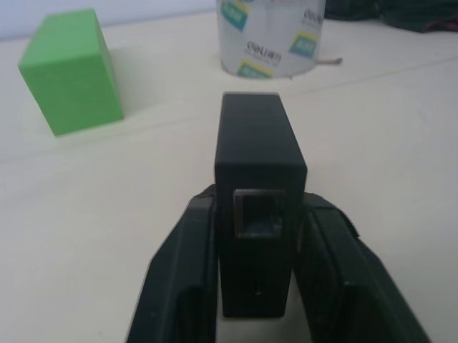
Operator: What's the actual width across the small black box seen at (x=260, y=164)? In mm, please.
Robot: about 21 mm
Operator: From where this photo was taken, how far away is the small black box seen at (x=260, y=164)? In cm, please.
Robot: about 6.7 cm
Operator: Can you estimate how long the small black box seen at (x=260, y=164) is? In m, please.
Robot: about 0.079 m
